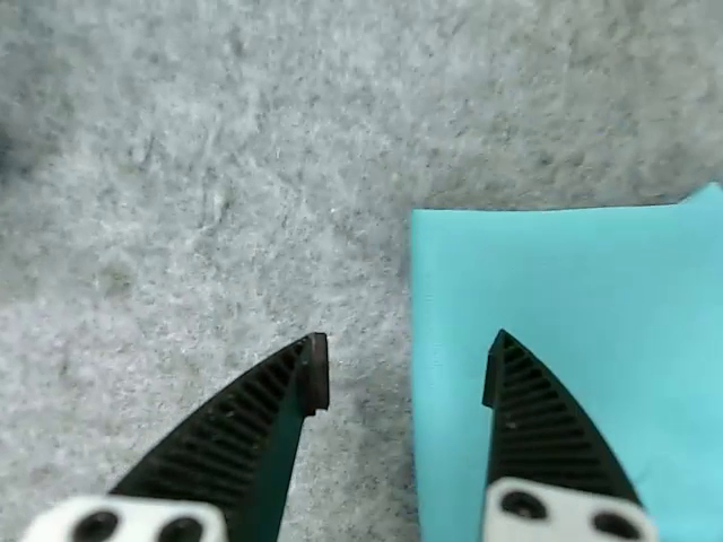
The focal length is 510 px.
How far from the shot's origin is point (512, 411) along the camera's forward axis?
0.097m

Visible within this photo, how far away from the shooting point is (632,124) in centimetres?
16.0

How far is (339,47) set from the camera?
146mm

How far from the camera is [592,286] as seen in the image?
0.167 m

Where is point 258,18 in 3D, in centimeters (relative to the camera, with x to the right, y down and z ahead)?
(-2.5, -6.8, 14.2)

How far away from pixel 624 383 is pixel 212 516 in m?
0.150

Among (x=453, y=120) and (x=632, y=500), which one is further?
(x=453, y=120)

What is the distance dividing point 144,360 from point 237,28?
0.344ft

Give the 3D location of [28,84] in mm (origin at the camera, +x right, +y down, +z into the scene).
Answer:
(-88, -50, 142)

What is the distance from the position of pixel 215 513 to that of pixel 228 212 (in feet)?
0.323

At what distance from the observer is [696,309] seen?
168mm

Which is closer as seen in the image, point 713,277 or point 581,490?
point 581,490

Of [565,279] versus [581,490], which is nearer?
[581,490]

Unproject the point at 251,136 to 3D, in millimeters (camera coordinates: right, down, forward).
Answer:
(-28, -38, 150)

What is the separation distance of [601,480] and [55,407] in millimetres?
160

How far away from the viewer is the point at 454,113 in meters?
0.154

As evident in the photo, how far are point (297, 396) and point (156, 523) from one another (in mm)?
46

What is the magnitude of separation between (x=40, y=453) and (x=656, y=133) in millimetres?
223

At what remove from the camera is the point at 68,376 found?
0.165m

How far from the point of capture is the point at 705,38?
15.5 centimetres

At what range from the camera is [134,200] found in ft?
0.499
